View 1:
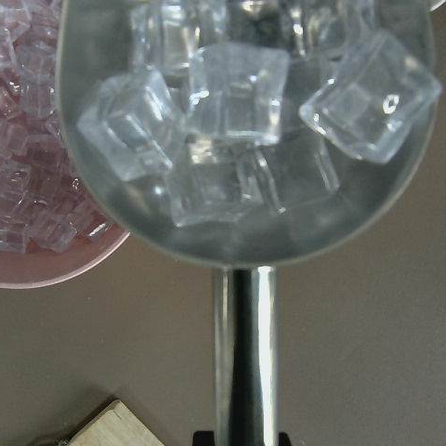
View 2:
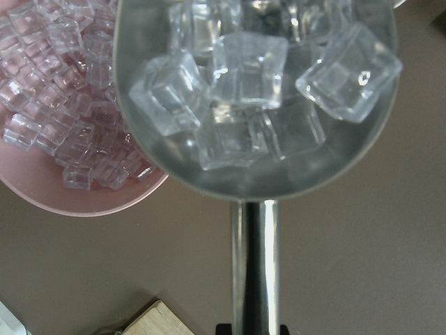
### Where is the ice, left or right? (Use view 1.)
right

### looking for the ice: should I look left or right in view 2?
right

